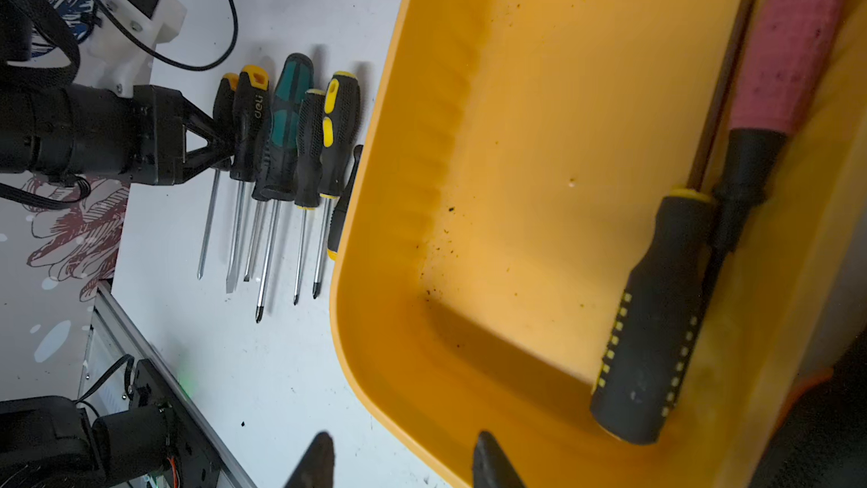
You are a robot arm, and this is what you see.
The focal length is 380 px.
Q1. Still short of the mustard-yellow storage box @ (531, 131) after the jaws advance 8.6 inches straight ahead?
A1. Nope

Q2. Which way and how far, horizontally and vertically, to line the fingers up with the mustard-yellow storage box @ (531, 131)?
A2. Right: 2.7 inches; up: 1.7 inches

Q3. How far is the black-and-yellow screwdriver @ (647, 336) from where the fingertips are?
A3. 4.2 inches

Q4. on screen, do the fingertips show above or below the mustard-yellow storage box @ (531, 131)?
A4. Below

